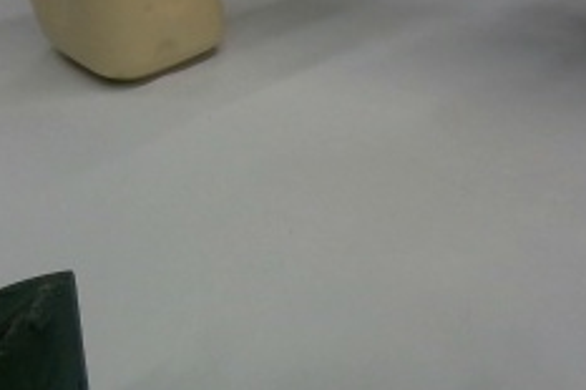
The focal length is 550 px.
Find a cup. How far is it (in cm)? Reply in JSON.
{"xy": [127, 21], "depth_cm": 25.9}
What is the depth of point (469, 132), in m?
0.268
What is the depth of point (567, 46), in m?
0.342
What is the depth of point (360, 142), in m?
0.259
